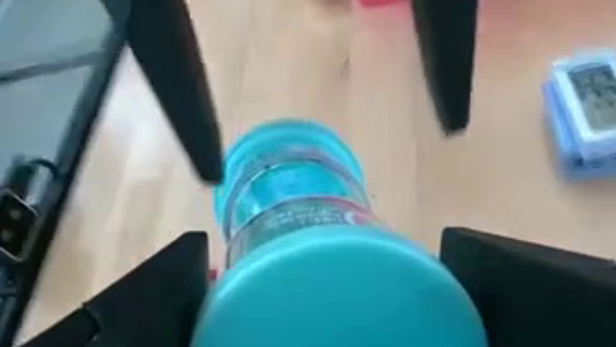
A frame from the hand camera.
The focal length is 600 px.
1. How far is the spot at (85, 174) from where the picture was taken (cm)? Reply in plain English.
From the lens, the spot at (85, 174) is about 49.5 cm away.
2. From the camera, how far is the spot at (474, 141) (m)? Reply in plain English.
The spot at (474, 141) sits 0.391 m from the camera.
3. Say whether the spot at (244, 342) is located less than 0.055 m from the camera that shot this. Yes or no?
No
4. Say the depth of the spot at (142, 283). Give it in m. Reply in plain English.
From the lens, the spot at (142, 283) is about 0.080 m away.
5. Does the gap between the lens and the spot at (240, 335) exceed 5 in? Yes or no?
No
